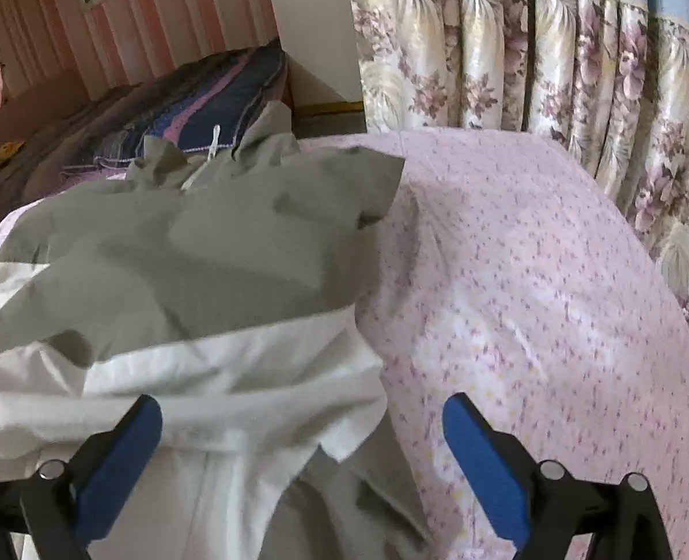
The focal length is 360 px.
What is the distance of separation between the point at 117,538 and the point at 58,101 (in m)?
3.705

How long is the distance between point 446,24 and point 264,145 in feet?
0.891

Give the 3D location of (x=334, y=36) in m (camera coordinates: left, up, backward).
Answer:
(0.011, 1.646, -1.994)

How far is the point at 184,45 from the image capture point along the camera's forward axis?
2404mm

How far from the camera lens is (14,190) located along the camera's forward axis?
1264 millimetres

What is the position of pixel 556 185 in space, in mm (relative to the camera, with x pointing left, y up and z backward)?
(-228, 100, -319)

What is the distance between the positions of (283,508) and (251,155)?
0.295 meters

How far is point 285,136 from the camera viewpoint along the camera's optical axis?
1.054ft

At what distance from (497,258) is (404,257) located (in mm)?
73

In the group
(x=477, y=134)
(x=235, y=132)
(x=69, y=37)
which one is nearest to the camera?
(x=477, y=134)

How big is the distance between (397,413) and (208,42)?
3.314 m

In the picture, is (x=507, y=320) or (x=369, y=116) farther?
(x=369, y=116)

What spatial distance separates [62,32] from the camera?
1960mm

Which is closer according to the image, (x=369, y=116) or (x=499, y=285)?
(x=499, y=285)

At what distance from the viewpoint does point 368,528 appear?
0.422 feet

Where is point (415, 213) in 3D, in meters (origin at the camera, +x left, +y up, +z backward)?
(-0.061, 0.057, -0.296)

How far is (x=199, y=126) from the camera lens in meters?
1.161

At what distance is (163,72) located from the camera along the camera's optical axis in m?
2.562

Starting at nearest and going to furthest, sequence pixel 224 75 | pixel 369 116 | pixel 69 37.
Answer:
pixel 369 116
pixel 224 75
pixel 69 37

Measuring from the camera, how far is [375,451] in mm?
153

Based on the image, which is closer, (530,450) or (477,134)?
(530,450)

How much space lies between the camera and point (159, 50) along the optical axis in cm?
238.9

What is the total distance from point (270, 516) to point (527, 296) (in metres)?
0.211
